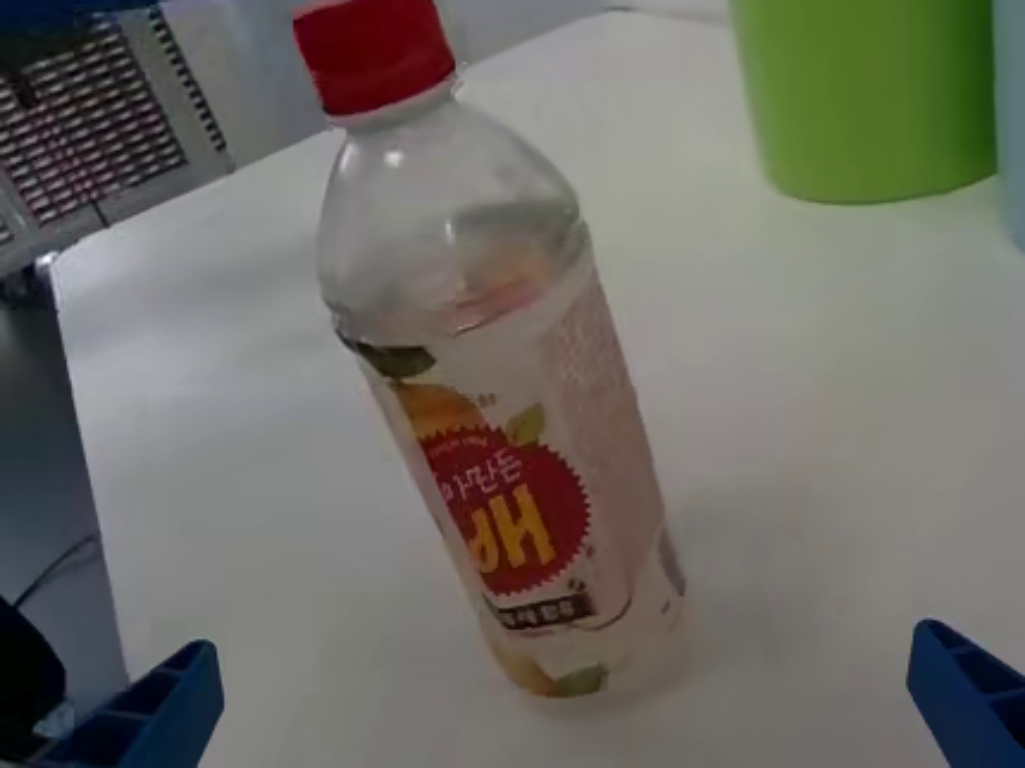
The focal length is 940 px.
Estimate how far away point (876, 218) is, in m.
0.479
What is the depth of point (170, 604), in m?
0.378
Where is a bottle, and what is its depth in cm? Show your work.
Position in the image: (504, 375)
Opposite edges: (366, 376), (603, 297)
Size in pixels = √((603 − 366)² + (376 − 297)²) = 250 px
True size ≈ 6.0 cm
Distance from the camera = focal length × true size / size in pixels = 940 × 6.0 / 250 = 22.6 cm
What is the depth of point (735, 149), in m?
0.595
